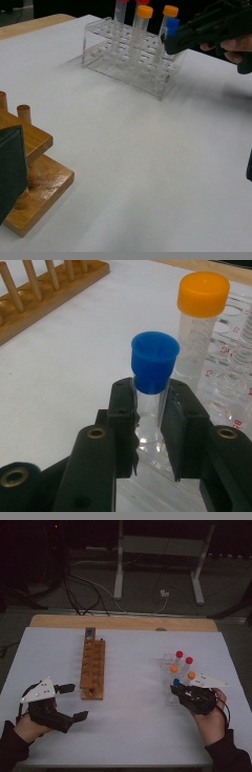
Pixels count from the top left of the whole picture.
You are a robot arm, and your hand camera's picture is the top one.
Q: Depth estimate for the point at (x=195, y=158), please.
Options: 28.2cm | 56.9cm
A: 28.2cm
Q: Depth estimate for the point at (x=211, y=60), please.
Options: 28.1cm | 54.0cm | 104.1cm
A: 54.0cm
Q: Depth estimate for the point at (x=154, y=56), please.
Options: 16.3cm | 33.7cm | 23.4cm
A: 33.7cm
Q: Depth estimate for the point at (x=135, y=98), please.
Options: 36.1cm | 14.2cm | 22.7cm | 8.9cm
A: 36.1cm
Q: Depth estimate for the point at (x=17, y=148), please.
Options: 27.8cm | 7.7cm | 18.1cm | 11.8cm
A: 7.7cm
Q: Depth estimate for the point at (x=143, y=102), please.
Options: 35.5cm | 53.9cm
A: 35.5cm
